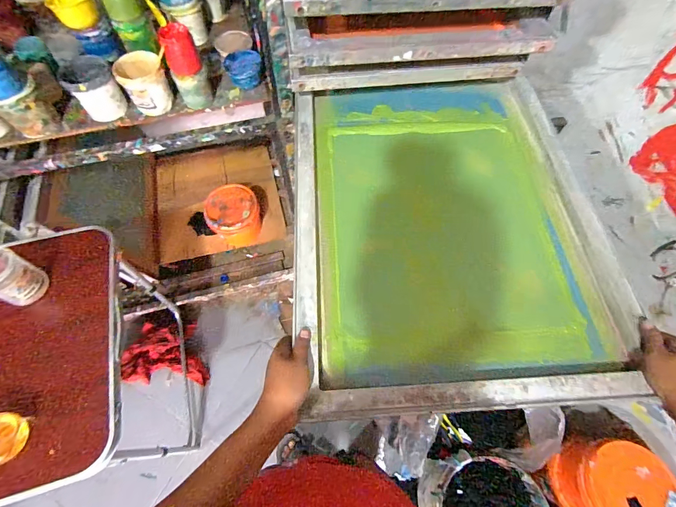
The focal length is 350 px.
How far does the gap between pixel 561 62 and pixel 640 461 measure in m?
1.085

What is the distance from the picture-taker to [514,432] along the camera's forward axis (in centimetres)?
99.2

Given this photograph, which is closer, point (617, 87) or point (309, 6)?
point (309, 6)

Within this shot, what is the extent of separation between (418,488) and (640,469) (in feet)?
2.061

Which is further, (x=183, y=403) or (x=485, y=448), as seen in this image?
(x=183, y=403)

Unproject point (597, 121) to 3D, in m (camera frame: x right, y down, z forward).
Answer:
(0.725, -0.372, 0.964)

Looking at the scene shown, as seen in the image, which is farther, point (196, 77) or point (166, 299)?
point (166, 299)

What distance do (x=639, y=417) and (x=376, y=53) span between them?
1.189 m

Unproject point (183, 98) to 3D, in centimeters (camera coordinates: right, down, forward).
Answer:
(-45.1, -45.4, 101.3)

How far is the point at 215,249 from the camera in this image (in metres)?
1.553

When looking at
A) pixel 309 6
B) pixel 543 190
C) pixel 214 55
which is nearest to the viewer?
pixel 309 6

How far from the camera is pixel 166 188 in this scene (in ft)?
5.528

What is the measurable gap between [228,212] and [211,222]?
8.1 centimetres

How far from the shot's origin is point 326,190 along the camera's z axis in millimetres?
629

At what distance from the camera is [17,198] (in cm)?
101.0

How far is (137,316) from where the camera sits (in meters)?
1.374

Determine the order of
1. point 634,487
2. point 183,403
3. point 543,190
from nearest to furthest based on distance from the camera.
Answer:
point 543,190, point 634,487, point 183,403

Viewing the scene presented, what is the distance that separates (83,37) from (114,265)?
64.2 cm

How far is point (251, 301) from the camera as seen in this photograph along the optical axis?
5.058 feet

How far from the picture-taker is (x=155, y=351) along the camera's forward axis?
1387 millimetres

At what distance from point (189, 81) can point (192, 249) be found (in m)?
0.760

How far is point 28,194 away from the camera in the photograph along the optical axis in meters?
1.024

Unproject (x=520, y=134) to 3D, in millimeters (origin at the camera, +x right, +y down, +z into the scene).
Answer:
(363, -238, 688)
